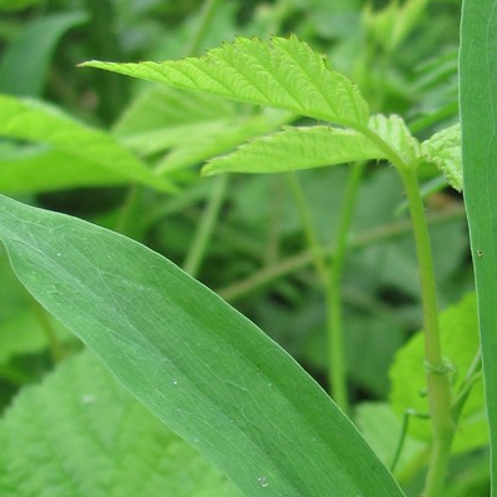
**Quick sanity check: the bramble leaf near (266, 78) more than 11 centimeters out from the camera? Write 1 for yes and 0 for no.**
1

**Quick sanity check: pixel (97, 304) more than 40 centimeters out from the camera? Write 1 for yes and 0 for no.**
0

**Quick sanity check: pixel (316, 114) more than 53 centimeters out from the camera? Write 1 for yes and 0 for no.**
0

